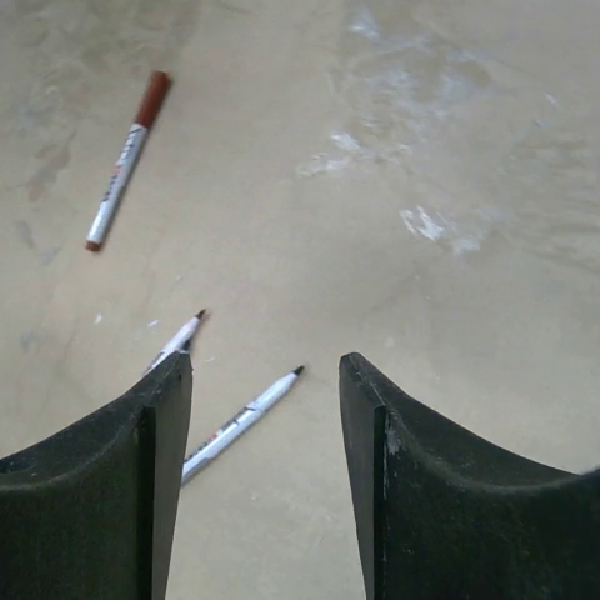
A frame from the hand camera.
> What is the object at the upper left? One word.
Marker
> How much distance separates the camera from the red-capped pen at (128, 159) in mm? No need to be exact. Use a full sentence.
In camera coordinates, the red-capped pen at (128, 159) has a depth of 400 mm.
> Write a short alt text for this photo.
A dark two-fingered gripper reaches over a stained surface with a few markers on it.
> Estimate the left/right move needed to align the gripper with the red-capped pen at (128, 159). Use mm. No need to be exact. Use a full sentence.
Taken left-right from the claw, the red-capped pen at (128, 159) is located 103 mm left.
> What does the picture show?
Three markers lie on a smudged beige surface, seen from between two dark gripper fingers.
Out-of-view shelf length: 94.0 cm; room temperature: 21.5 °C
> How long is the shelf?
94.0 cm
